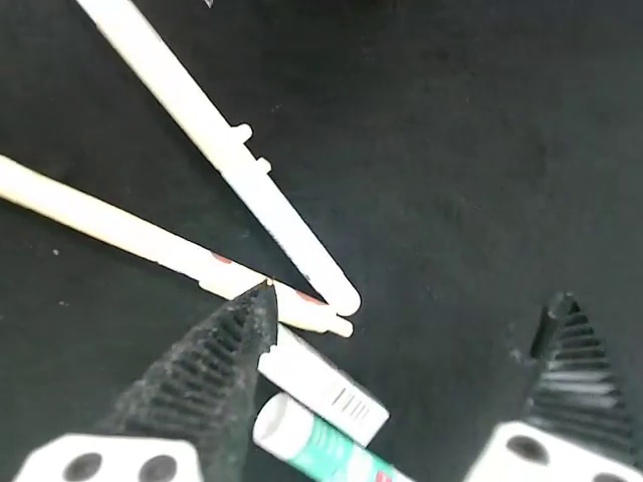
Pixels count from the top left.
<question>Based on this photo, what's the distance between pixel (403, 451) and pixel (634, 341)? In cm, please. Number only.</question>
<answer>13.4</answer>
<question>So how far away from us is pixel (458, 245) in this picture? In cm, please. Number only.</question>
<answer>19.6</answer>
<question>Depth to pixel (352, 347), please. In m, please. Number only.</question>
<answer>0.187</answer>
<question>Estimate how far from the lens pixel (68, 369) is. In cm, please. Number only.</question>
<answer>15.7</answer>
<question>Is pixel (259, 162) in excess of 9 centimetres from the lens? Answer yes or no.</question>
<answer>yes</answer>
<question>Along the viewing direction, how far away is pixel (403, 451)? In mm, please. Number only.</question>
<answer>201</answer>
